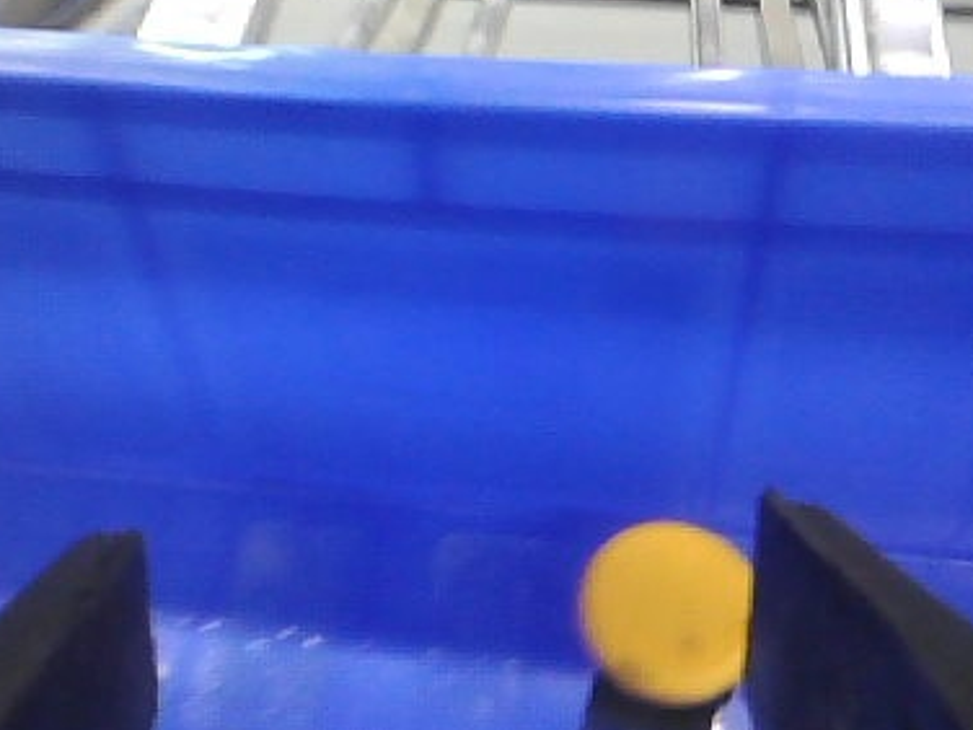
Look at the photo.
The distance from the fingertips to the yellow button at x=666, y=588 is 16.2 cm.
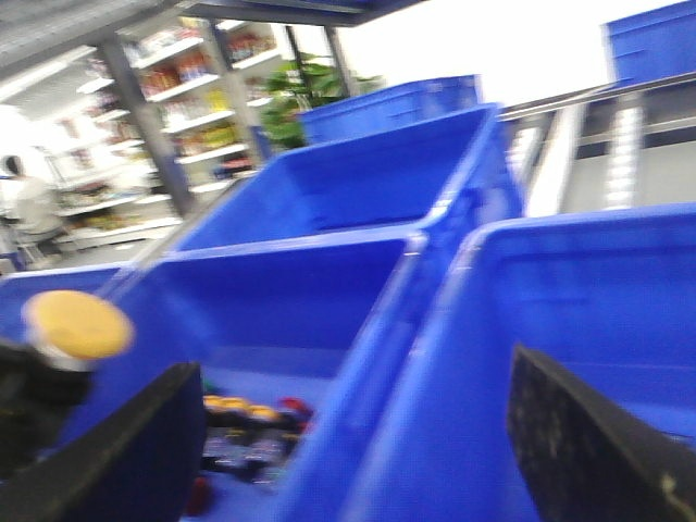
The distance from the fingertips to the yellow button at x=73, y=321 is 15.5 cm.
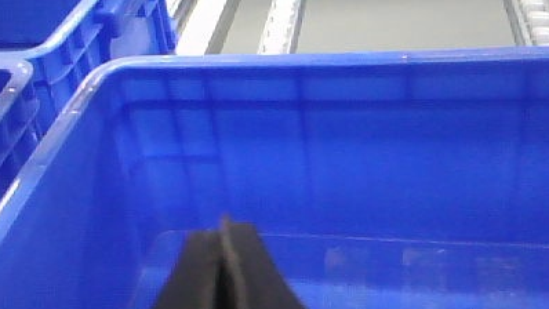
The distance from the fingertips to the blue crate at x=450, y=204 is 40.5 cm.
